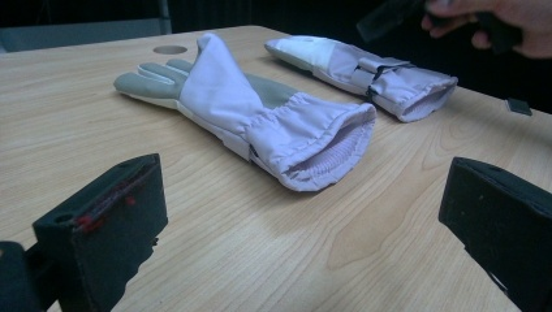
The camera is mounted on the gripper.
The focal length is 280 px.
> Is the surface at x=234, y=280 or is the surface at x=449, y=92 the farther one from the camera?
the surface at x=449, y=92
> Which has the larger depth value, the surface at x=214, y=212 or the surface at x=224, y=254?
the surface at x=214, y=212
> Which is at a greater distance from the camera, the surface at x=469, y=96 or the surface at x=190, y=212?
the surface at x=469, y=96
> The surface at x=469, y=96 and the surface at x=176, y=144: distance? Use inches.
14.1 inches
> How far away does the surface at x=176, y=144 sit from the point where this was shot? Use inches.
8.9 inches
